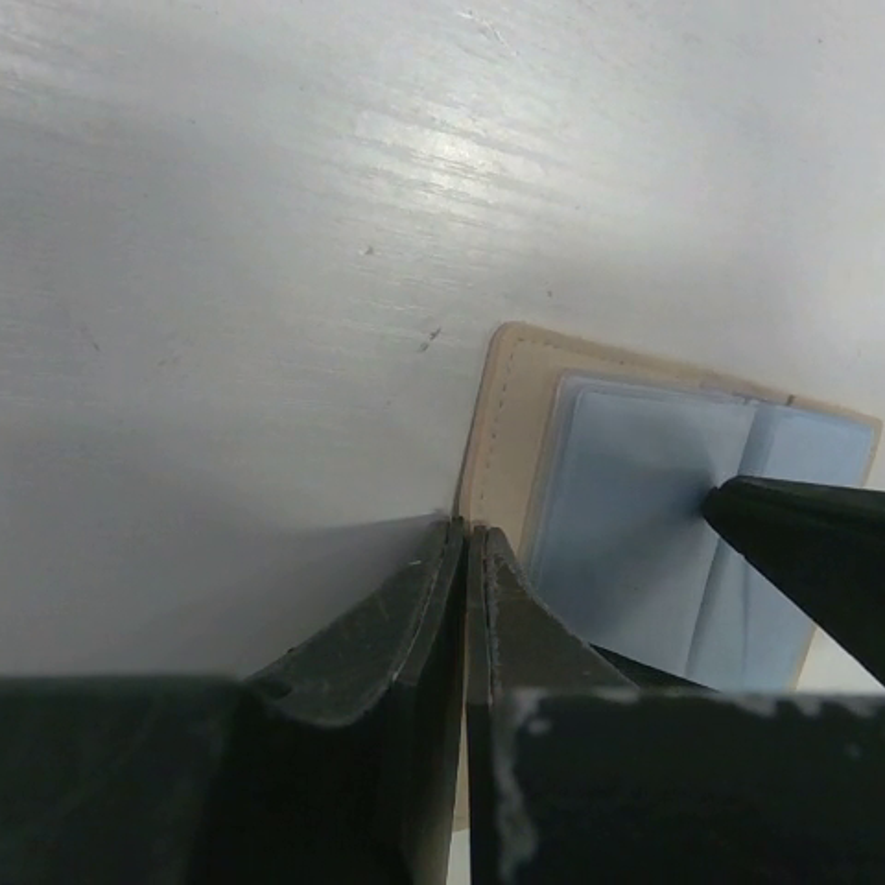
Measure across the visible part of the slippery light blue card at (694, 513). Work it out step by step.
Real size ≈ 7.4 cm
Edges: (660, 668), (721, 394)
Apparent size = √((721 − 660)² + (668 − 394)²) = 281 px
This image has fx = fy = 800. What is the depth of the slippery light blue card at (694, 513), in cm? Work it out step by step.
Depth = focal length × real size / apparent size = 800 × 7.4 / 281 = 21.1 cm
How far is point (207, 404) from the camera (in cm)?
11.7
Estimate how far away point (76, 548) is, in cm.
11.1
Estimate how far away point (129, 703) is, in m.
0.033
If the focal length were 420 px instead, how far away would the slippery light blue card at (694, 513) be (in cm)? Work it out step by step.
Depth = focal length × real size / apparent size = 420 × 7.4 / 281 = 11.1 cm
